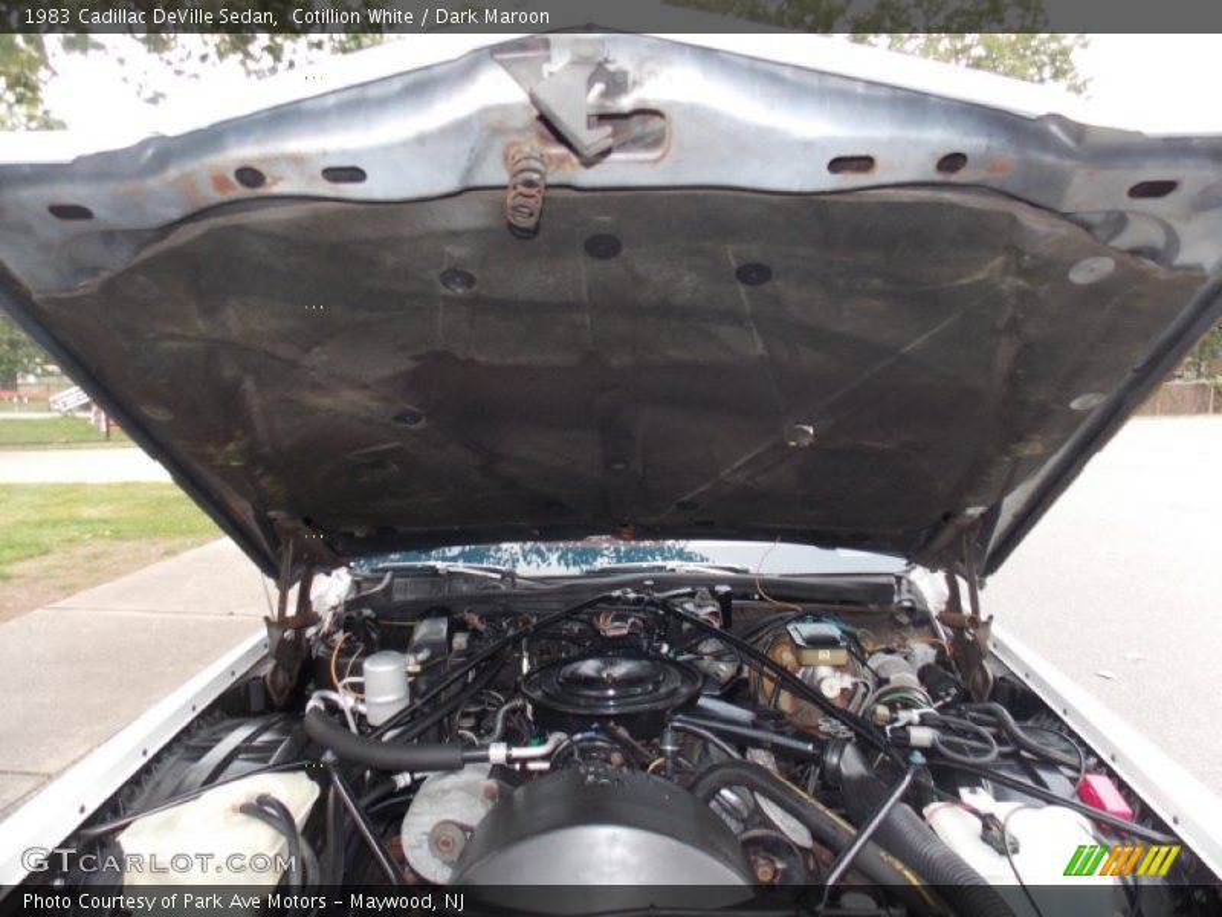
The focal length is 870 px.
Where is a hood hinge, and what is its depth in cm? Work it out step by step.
Position in the image: (303, 615)
Edge pixels: (278, 706), (304, 526)
Size in the image = sqrt((304 - 278)**2 + (706 - 526)**2) = 182 px
Physical size ~ 33.2 cm
Distance from the camera = focal length * physical size / size in the image = 870 * 33.2 / 182 = 158.7 cm
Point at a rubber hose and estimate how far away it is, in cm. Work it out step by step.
Position in the image: (387, 749)
Edge pixels: (306, 732), (486, 760)
Size in the image = sqrt((486 - 306)**2 + (760 - 732)**2) = 182 px
Physical size ~ 24.5 cm
Distance from the camera = focal length * physical size / size in the image = 870 * 24.5 / 182 = 117.1 cm
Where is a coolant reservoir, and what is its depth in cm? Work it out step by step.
Position in the image: (216, 836)
Edge pixels: (124, 867), (316, 798)
Size in the image = sqrt((316 - 124)**2 + (867 - 798)**2) = 204 px
Physical size ~ 23.6 cm
Distance from the camera = focal length * physical size / size in the image = 870 * 23.6 / 204 = 100.6 cm
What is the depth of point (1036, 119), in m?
0.720
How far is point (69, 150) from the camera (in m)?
0.747
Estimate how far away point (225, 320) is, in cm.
98.4
